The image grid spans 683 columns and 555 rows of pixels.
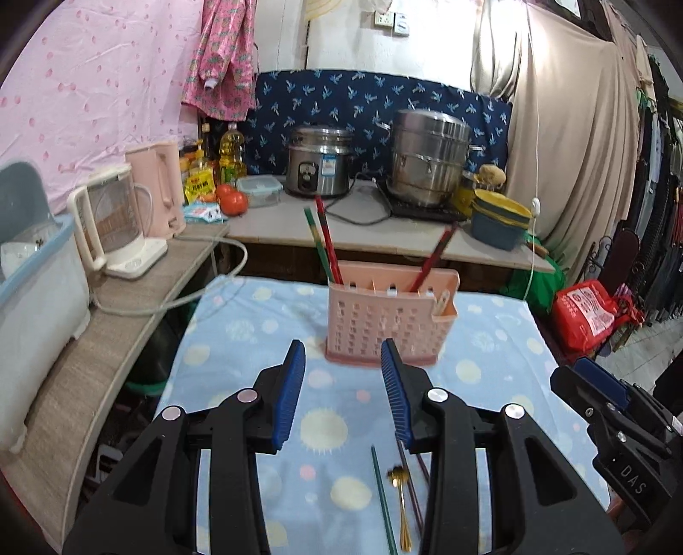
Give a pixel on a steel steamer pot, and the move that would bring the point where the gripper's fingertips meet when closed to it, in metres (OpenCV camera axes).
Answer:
(431, 155), offset (0.282, -0.416, 0.600)

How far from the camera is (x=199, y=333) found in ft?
1.35

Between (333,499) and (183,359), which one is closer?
(333,499)

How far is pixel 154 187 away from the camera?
463 millimetres

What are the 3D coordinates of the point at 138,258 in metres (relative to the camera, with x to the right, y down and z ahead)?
(-0.428, -0.040, 0.428)

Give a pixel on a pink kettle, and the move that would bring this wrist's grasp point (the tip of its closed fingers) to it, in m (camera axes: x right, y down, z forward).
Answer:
[159, 190], offset (-0.420, -0.235, 0.345)

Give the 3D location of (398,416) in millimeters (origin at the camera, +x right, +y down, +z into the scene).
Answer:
(19, 48, 79)

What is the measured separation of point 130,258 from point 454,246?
0.84m

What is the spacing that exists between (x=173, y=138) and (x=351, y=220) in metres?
0.80

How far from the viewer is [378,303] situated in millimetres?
326

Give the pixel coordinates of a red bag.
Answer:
(591, 314)

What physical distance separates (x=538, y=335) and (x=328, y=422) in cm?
49.2

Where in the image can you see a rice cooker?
[320,162]

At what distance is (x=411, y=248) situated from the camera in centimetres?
68.5

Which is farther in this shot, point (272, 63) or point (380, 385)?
point (272, 63)

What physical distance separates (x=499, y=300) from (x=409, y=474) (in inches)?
18.78

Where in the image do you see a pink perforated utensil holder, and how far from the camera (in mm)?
(386,318), 339 mm

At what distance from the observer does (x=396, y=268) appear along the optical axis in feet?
1.22

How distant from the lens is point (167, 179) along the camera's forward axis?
46.6 centimetres

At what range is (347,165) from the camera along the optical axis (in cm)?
89.4

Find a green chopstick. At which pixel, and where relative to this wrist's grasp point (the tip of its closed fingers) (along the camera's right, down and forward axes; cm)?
(382, 499), offset (4.7, 22.3, 8.9)

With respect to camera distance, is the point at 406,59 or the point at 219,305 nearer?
the point at 219,305

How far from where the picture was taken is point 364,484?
23.9 centimetres
